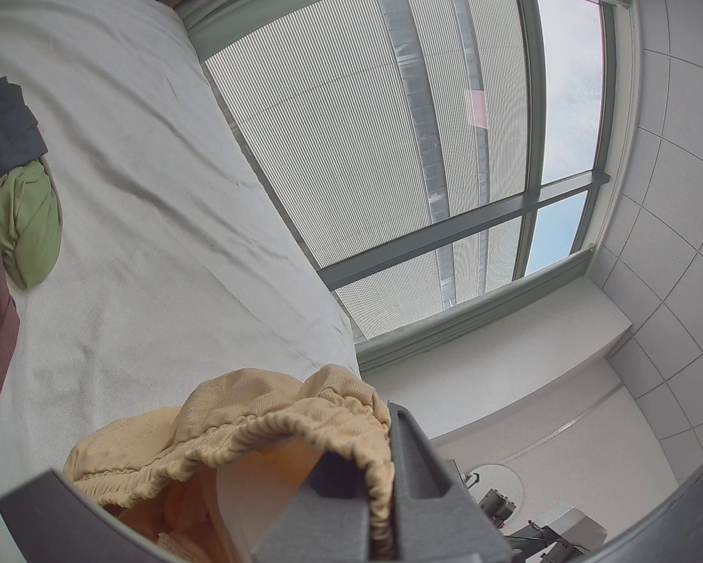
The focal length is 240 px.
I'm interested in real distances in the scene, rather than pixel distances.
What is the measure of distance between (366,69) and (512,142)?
1.03 meters

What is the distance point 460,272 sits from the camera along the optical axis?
1.75 meters

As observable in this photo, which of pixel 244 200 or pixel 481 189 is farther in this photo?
pixel 481 189

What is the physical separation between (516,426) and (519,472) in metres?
0.51

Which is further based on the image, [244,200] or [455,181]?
[455,181]

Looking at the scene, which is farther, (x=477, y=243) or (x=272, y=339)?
(x=477, y=243)

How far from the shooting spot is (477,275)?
1.83 m

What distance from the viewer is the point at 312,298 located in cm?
113.6

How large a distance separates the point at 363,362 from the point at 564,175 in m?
2.37

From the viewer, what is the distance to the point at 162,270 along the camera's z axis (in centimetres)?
35.3

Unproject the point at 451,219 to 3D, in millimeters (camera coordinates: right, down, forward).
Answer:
(684, -426, 1523)

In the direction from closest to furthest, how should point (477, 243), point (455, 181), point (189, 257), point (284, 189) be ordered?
point (189, 257), point (284, 189), point (455, 181), point (477, 243)

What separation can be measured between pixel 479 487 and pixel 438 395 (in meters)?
1.14

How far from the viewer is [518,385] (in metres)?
1.66

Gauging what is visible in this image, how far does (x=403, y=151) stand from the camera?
117.3cm

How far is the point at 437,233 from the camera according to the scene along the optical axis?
1.50 meters

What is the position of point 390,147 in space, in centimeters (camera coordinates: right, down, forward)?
(19.6, -71.1, 114.8)

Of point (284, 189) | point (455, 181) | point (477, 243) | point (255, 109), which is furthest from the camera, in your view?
point (477, 243)

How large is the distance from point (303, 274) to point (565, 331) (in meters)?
2.43

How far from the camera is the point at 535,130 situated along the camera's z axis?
43.42 inches

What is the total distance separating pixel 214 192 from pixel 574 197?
8.599 ft

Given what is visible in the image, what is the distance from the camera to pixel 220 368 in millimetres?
407

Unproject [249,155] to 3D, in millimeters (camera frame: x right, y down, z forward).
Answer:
(-505, -609, 1046)
